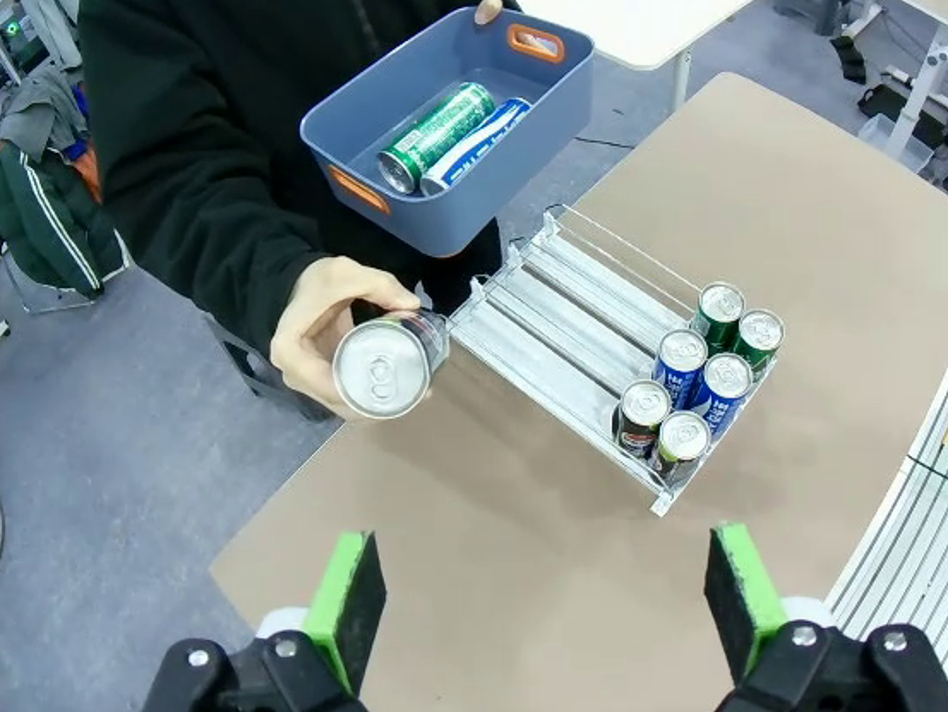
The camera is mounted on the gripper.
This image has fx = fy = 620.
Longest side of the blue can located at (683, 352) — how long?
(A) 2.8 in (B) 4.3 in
(A)
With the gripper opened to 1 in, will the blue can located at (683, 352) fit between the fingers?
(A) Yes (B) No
(B)
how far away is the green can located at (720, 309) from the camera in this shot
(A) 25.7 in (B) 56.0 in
(A)
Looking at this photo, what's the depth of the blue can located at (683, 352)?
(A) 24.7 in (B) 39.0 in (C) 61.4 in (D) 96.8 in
(A)
